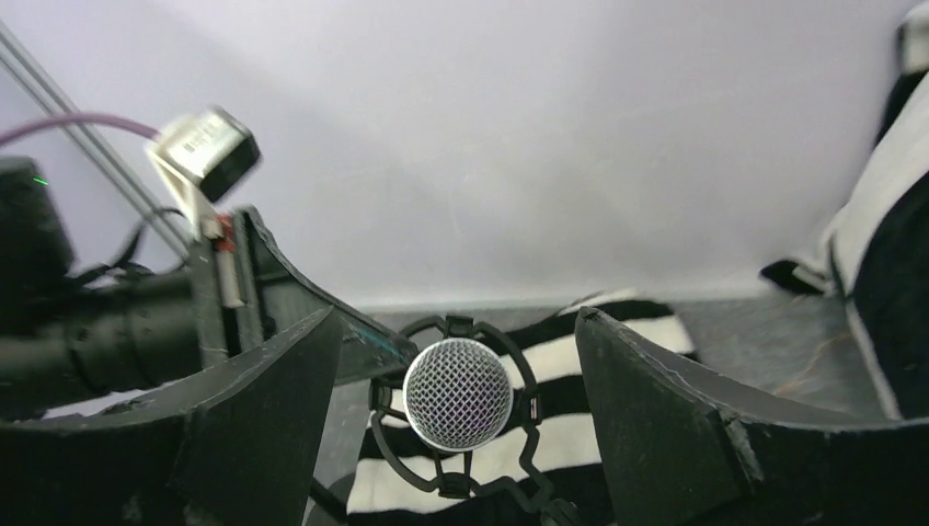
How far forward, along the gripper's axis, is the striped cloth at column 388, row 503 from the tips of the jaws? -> 1.1 in
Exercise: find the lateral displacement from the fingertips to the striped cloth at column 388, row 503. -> 2.8 in to the left
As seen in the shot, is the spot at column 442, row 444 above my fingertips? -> no
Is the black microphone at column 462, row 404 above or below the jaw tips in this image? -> below
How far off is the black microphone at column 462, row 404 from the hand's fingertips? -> 3.2 in
